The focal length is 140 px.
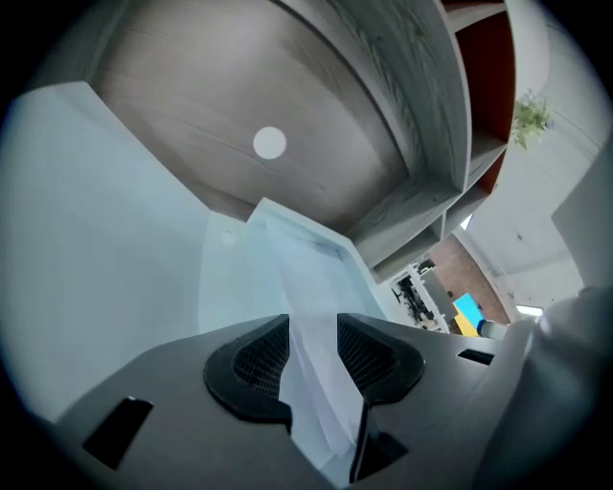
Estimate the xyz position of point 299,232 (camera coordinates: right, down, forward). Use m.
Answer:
(-0.017, -0.022, 0.235)

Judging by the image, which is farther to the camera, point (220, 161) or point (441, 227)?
point (441, 227)

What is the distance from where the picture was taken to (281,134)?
0.588 ft

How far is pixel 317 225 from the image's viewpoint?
0.859ft

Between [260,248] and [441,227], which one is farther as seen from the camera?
[441,227]

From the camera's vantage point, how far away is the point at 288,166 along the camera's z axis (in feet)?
0.728

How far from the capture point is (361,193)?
0.318m

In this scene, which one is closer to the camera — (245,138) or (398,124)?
(245,138)

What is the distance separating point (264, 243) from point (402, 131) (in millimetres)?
320

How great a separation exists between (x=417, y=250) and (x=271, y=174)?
54.6 centimetres

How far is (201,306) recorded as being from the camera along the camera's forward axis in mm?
108

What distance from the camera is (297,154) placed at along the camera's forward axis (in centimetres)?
21.1

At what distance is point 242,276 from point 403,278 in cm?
301.7

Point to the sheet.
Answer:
(306, 287)

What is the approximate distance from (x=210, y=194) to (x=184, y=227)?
90 millimetres

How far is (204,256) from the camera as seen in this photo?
134 mm

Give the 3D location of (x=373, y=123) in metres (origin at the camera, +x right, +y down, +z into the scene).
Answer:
(0.109, -0.210, 0.194)

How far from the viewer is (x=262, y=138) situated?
0.175m
